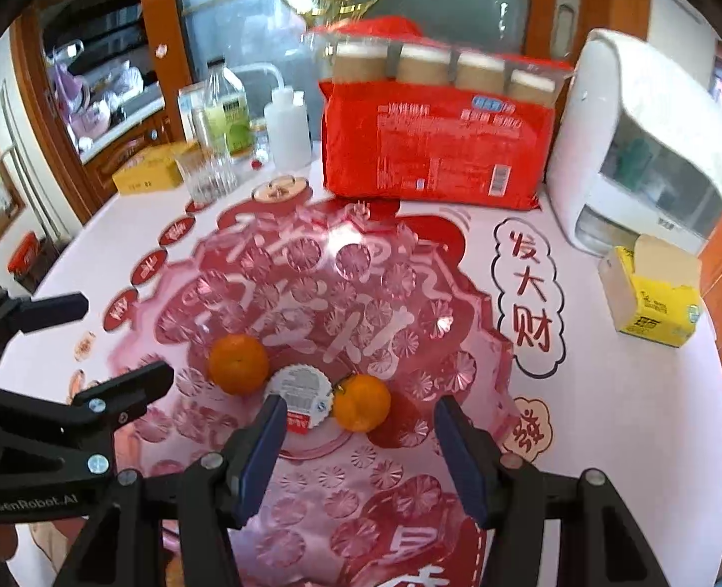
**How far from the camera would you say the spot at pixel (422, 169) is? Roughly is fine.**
around 33 cm

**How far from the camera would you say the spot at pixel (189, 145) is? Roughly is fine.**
around 45 cm

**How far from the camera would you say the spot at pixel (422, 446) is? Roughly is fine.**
around 17 cm

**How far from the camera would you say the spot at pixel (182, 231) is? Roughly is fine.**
around 36 cm

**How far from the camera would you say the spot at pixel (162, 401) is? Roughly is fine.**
around 22 cm

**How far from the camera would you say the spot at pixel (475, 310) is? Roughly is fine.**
around 19 cm

